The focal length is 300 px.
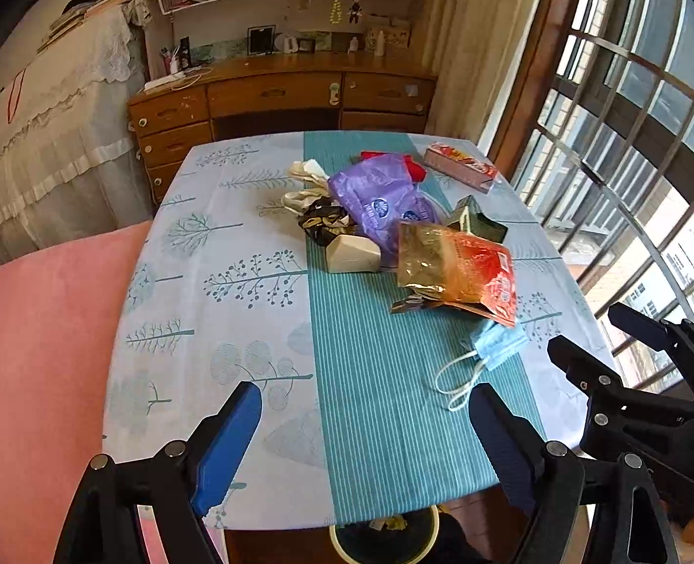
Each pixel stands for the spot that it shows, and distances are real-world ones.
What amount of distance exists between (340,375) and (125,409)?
0.797ft

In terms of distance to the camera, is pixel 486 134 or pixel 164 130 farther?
pixel 164 130

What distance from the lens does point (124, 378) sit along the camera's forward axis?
0.26m

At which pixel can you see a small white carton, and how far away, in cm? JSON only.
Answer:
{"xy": [352, 254], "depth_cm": 33.8}

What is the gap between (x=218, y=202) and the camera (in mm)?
441

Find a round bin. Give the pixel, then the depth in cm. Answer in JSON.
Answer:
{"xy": [383, 540], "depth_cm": 61.4}

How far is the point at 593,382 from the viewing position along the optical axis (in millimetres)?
106

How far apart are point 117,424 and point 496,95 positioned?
3.416 ft

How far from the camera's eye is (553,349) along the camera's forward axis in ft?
0.47

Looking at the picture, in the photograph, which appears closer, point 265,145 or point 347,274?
point 347,274

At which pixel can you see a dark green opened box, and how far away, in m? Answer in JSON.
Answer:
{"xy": [478, 218], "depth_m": 0.415}

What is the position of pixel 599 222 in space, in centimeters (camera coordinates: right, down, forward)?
(148.8, -40.4, 130.1)

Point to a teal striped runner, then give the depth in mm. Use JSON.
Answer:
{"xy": [362, 413], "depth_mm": 260}

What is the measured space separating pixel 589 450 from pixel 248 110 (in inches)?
48.61

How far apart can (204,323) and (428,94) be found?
3.659 ft

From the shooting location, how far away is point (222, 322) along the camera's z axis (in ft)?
1.02

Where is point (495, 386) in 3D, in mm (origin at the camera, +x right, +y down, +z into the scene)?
(159, 110, 281)

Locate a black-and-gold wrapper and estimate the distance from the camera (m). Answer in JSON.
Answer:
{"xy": [324, 218], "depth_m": 0.355}

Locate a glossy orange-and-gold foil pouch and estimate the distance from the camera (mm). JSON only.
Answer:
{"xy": [459, 268], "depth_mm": 307}

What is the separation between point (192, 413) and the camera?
0.808 feet

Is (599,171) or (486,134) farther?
(486,134)

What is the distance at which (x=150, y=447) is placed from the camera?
0.714 feet

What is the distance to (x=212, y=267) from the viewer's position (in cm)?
35.9
